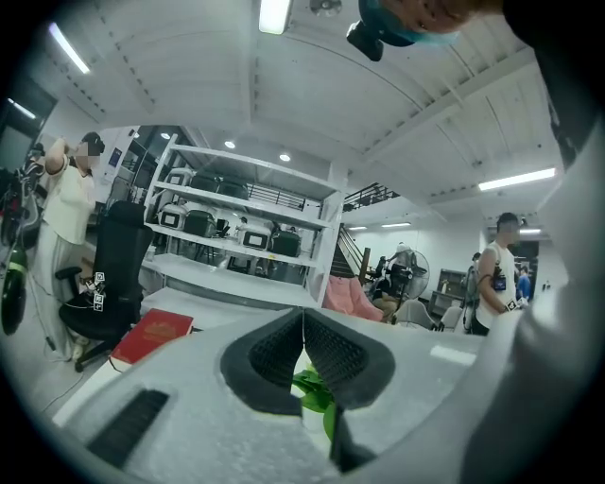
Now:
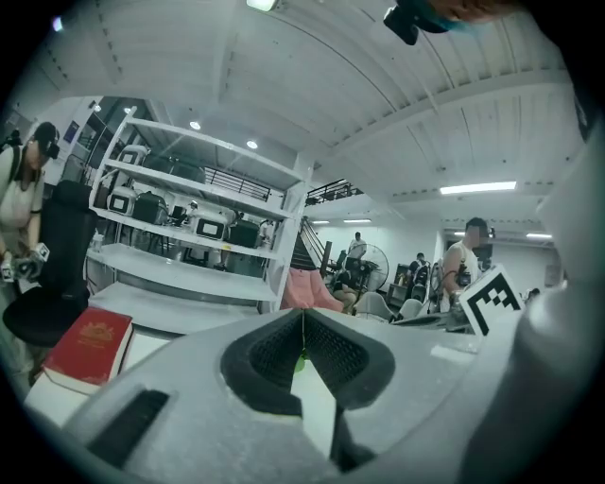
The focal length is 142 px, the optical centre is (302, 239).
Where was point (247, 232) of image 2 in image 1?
[288, 242]
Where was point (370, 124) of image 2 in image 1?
[398, 126]
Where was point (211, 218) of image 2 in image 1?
[256, 231]
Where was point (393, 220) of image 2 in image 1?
[434, 222]
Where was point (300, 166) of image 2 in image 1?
[334, 176]
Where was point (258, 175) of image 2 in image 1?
[295, 188]
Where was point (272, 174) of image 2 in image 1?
[308, 186]
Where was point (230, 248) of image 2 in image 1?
[273, 257]
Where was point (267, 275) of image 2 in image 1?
[306, 282]
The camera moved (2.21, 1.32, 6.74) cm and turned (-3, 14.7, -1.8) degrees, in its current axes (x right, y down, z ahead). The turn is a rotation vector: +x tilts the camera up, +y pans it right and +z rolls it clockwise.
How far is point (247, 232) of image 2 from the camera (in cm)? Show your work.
Match in image 1: (288, 242)
Lens distortion: small
Without the rotation = (288, 242) rotated by (3, -14.7, 1.8) degrees = (249, 233)
Parallax in x = 249 - 247 = 2 px, too small to triangulate
Depth by eye ≈ 130.8 cm
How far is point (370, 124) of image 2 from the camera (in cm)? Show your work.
Match in image 1: (398, 126)
Lens distortion: too large to triangulate
Depth by eye ≈ 152.1 cm
